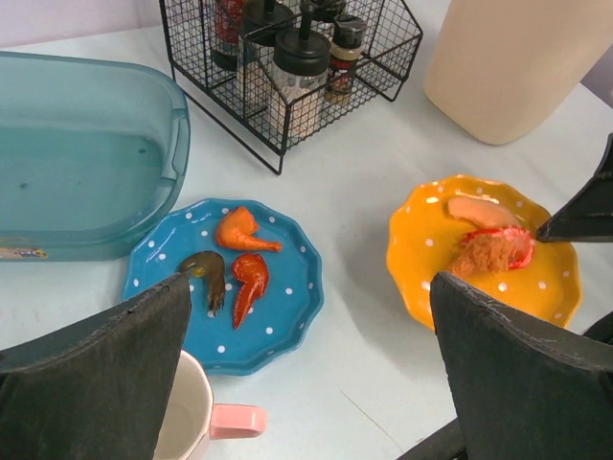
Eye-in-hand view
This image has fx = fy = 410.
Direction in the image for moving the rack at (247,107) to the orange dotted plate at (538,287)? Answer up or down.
down

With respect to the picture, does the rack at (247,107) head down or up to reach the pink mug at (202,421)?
down

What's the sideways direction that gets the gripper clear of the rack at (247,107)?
right

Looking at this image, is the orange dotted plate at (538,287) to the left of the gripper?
nope

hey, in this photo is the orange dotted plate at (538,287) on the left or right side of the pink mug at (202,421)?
right

